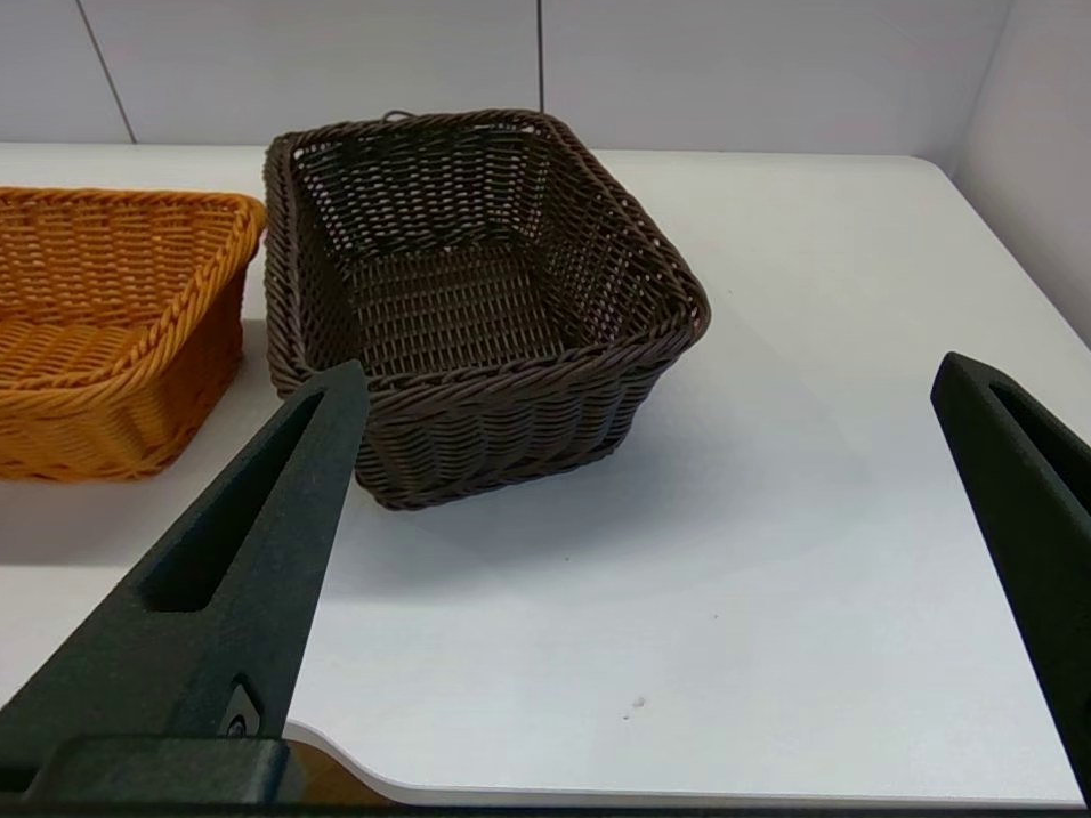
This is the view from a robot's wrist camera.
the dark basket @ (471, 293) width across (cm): 20.4
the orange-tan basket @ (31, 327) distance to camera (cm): 48.2
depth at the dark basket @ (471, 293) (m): 0.510
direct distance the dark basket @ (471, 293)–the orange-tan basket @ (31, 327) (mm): 290
